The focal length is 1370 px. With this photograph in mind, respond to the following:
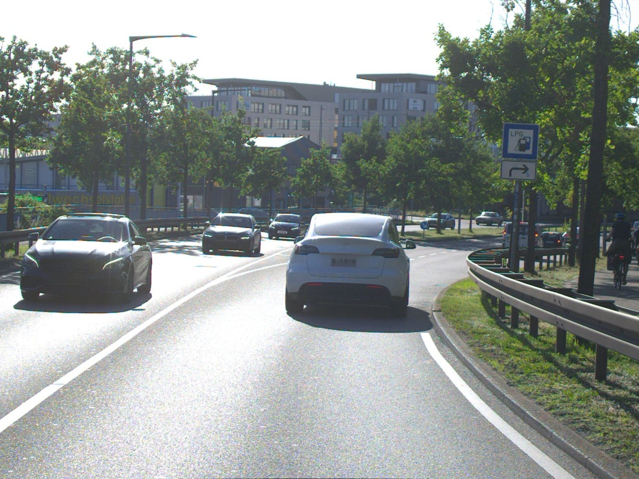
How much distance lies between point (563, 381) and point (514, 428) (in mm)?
2357

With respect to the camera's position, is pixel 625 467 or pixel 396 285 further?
pixel 396 285

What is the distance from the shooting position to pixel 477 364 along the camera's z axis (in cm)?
1401

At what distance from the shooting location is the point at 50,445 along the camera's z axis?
354 inches

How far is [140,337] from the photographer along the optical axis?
1681 centimetres

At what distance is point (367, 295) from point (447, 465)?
452 inches

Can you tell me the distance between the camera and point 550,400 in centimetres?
1114

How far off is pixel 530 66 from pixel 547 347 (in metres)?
11.5

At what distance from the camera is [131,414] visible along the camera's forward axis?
10.4 m

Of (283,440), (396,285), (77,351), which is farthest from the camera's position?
(396,285)

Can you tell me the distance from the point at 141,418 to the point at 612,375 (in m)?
4.36

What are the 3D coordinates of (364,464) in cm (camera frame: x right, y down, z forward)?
(28, 140, 860)

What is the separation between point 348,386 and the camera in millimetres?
12536

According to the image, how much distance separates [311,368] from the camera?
1391 centimetres

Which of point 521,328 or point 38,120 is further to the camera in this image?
point 38,120

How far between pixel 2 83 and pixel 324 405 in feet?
93.5

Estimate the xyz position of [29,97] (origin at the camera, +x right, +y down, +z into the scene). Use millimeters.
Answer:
(-8172, -3962, 38440)

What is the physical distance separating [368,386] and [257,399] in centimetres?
152

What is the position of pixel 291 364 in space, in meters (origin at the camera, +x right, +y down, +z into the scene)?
(-0.29, 1.29, 14.29)

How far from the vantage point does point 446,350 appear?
16247 mm

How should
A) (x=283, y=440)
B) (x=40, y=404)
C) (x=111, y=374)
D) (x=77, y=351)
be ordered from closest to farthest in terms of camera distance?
1. (x=283, y=440)
2. (x=40, y=404)
3. (x=111, y=374)
4. (x=77, y=351)

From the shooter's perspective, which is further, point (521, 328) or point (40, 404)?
point (521, 328)

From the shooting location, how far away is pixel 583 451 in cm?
892
